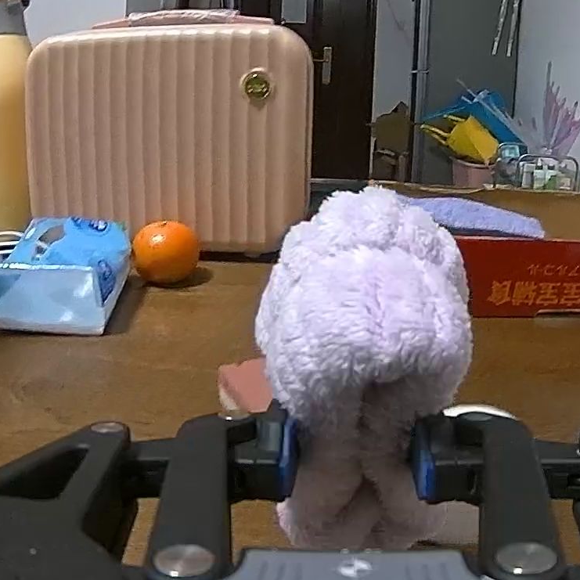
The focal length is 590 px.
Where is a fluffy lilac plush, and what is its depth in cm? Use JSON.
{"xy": [365, 319], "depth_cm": 10.6}
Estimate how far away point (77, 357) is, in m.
0.379
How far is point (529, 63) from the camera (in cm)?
279.6
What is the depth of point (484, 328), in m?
0.461
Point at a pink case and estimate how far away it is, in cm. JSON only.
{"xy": [169, 131], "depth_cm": 54.9}
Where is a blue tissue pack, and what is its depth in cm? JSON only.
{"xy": [55, 284], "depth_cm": 39.5}
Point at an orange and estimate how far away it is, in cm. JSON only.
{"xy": [165, 253], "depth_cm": 50.7}
